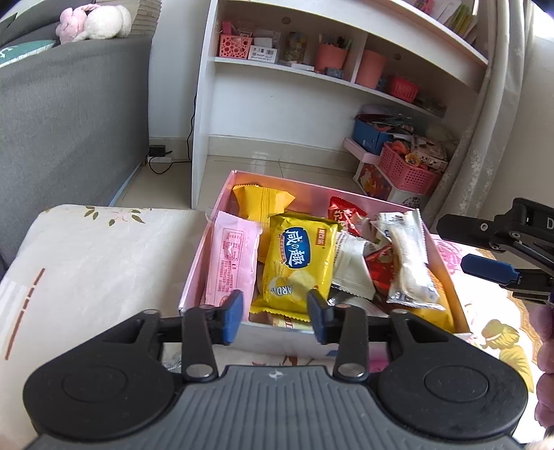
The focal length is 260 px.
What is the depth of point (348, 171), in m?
1.222
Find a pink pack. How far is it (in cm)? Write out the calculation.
Pixel: (230, 259)
Edge pixels: (209, 262), (256, 268)
Size in the image = √((256 − 209)² + (268 − 262)²) = 47 px
True size ≈ 3.7 cm
Distance from the camera = focal length × true size / size in the image = 260 × 3.7 / 47 = 20.5 cm
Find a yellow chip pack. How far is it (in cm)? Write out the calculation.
Pixel: (297, 263)
Edge pixels: (286, 316), (308, 215)
Size in the image = √((308 − 286)² + (316 − 215)²) = 103 px
True size ≈ 8.4 cm
Distance from the camera = focal length × true size / size in the image = 260 × 8.4 / 103 = 21.2 cm
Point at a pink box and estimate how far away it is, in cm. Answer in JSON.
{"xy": [193, 277], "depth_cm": 17.9}
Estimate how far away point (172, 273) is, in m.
0.224
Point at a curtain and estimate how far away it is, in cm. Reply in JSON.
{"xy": [485, 138], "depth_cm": 55.8}
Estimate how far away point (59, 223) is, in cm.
23.3
